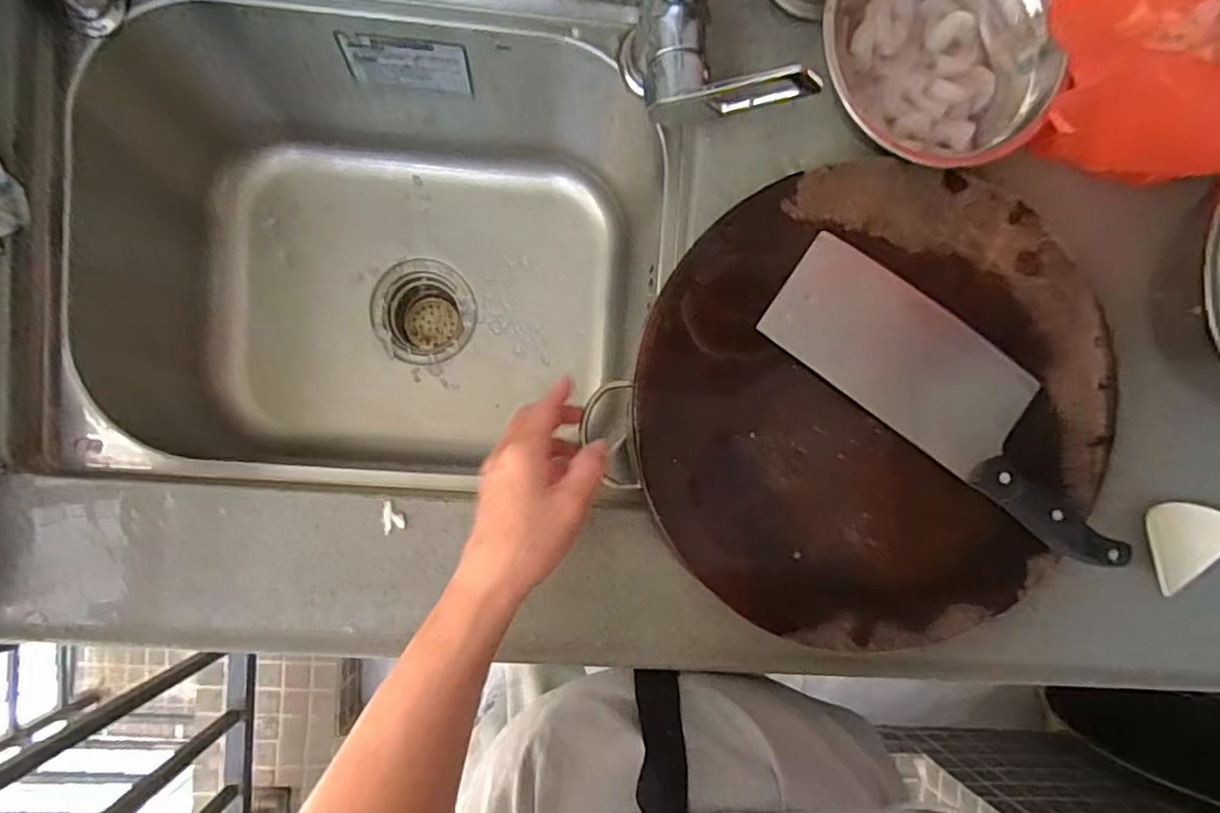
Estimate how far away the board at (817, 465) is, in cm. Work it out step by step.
Edge pixels: (583, 414), (1116, 410)
True span ≈ 37.1 cm
Apparent span = √((1116 - 583)² + (414 - 410)²) = 533 px
Focal length ≈ 600 px
Depth = focal length · true span / apparent span = 600 · 37.1 / 533 = 41.8 cm
